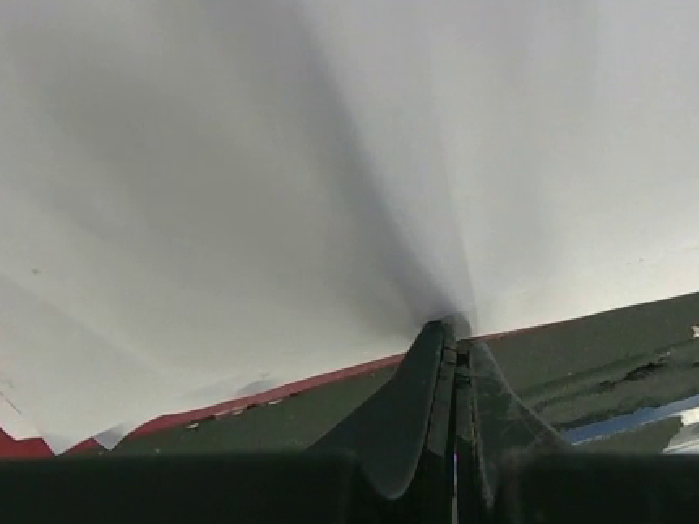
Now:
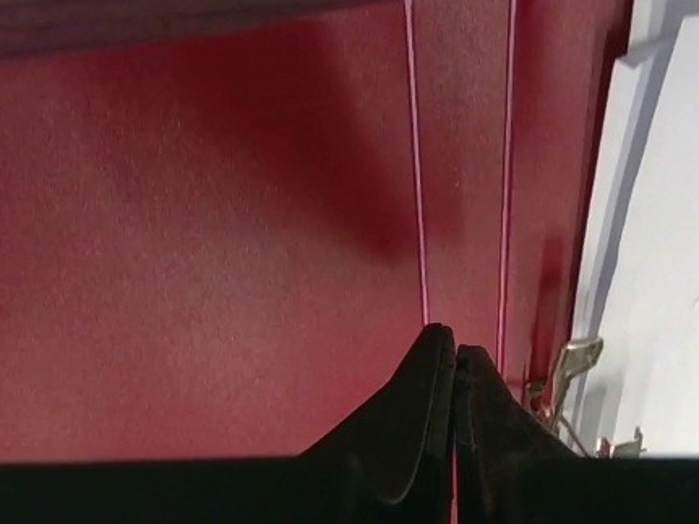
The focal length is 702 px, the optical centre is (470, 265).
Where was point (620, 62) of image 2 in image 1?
out of view
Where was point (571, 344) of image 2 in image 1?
out of view
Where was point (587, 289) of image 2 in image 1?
out of view
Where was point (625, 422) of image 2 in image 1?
out of view
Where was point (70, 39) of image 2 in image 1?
out of view
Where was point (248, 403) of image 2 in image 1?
out of view
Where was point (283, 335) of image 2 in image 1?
out of view
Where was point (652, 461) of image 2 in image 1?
on the gripper
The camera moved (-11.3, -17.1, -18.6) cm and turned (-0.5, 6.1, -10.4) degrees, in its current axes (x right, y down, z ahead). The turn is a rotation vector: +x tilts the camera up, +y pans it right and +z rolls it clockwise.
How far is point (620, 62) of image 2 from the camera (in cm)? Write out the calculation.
Same point in image 1: out of view, so can't triangulate
Depth ≈ 13.1 cm
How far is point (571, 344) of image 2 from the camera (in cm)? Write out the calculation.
Same point in image 1: out of view, so can't triangulate
Depth ≈ 17.7 cm
